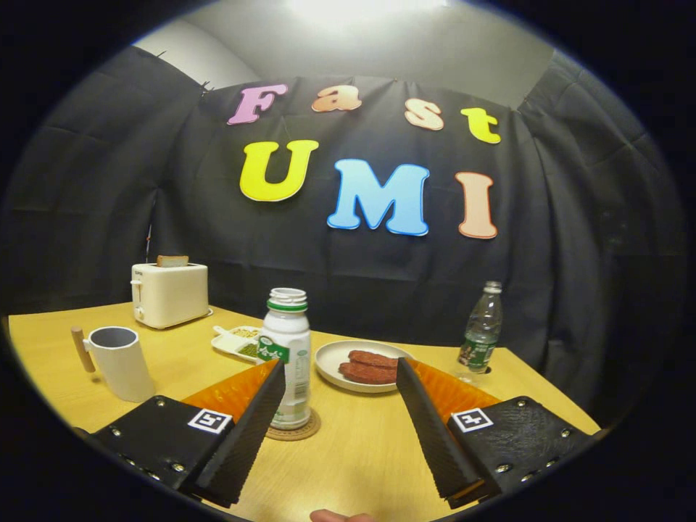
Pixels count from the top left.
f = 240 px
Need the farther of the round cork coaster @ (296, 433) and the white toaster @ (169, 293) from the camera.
white toaster
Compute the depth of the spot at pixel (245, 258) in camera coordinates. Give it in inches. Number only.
34.2
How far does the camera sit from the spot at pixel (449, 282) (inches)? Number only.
30.4
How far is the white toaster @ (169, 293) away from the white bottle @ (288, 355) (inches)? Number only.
17.4
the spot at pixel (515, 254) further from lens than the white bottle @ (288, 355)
Yes.
